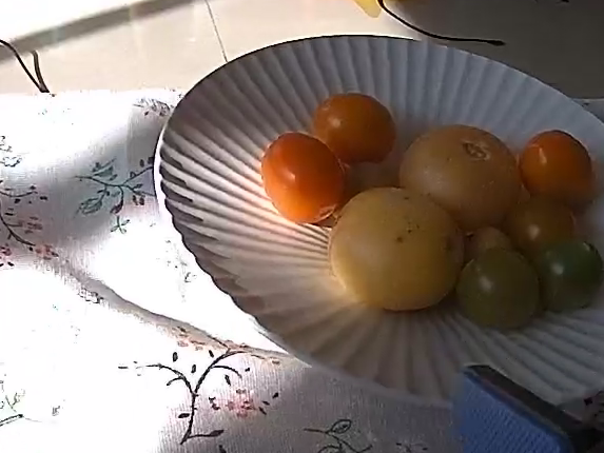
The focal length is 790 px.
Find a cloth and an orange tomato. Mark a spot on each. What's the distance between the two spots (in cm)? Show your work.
Cloth: pixel (136, 433), depth ≈ 23.6 cm
Orange tomato: pixel (307, 185), depth ≈ 28.9 cm
Difference in the image plane ≈ 9.7 cm
Depth difference = 28.9 - 23.6 = 5.3 cm
Distance = √(difference in the image plane² + depth difference²) = √(9.7² + 5.3²) = 11.1 cm
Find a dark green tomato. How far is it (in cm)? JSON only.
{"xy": [500, 281], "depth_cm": 25.2}
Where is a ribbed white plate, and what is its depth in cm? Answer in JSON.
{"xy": [266, 262], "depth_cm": 27.2}
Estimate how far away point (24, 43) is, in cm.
103.4
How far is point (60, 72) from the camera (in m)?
0.986
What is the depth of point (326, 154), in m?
0.295
